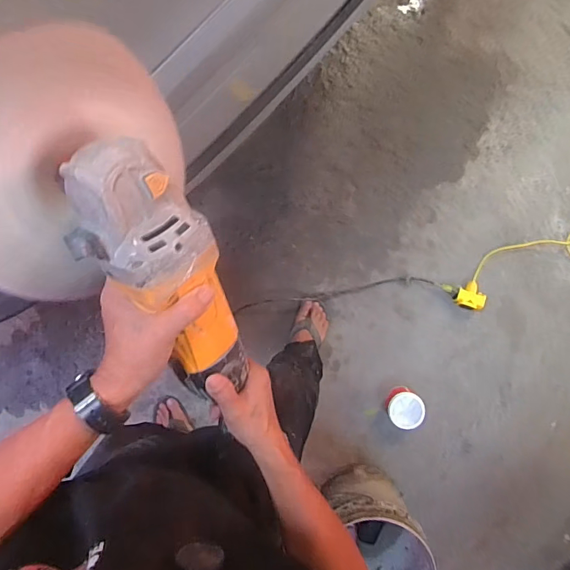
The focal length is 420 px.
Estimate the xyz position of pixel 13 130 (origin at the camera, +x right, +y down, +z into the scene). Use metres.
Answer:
(-0.212, -0.121, 0.331)

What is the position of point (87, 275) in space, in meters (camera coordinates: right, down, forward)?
(-0.199, -0.009, 0.427)

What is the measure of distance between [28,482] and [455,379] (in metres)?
1.20

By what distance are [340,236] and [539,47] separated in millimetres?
803

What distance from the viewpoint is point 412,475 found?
131.1 centimetres

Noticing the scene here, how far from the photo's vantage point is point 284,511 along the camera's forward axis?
46.6 cm

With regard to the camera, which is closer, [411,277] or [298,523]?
[298,523]

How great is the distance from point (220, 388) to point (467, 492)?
3.903 feet

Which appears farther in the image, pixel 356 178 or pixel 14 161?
pixel 356 178

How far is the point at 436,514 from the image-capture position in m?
1.31

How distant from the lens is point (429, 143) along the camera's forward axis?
50.55 inches

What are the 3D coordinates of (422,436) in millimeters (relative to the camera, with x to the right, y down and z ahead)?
(424, 469, 1309)

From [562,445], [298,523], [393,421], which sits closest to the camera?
[298,523]

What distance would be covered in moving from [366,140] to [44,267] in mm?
1095

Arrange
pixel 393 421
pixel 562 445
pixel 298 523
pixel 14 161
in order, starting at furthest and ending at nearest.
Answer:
pixel 562 445, pixel 393 421, pixel 298 523, pixel 14 161

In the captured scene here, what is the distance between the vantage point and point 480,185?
1261 mm

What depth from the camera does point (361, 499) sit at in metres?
1.07

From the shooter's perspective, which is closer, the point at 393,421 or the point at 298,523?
the point at 298,523

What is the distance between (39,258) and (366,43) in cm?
120.8

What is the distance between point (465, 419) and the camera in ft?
4.26

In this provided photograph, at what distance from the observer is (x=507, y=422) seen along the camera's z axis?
127.4cm

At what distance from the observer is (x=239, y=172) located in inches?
51.83

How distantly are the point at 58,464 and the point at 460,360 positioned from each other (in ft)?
3.87
